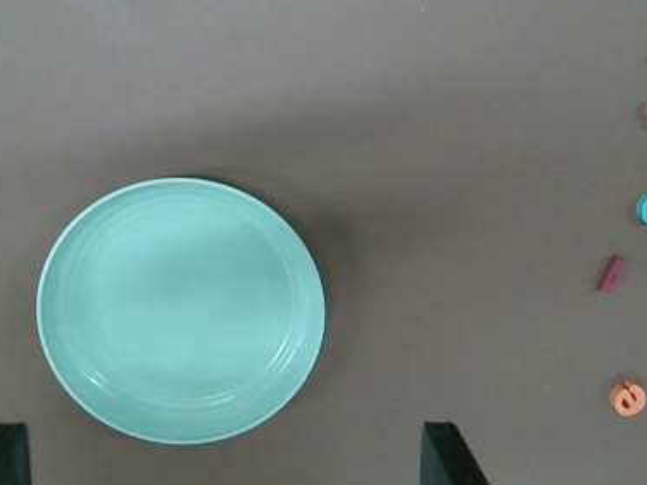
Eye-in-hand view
The lateral correction needed for the green plate @ 180,309 is to the left.
